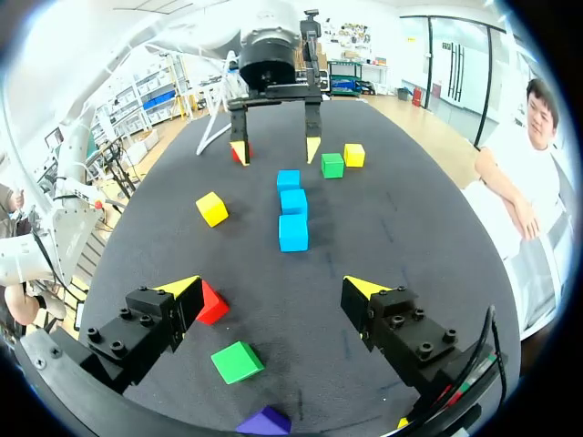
Estimate the true distance between pixel (342, 105) and pixel (226, 140). (in centimetres) Tell me briefly.
~41 centimetres
Pixel (159, 338) and pixel (342, 105): which of them is farther from the lens? Answer in a sentence.
Pixel (342, 105) is farther.
depth from camera for pixel (183, 80)
(in centimetres) Tell me briefly.
303 centimetres from the camera.
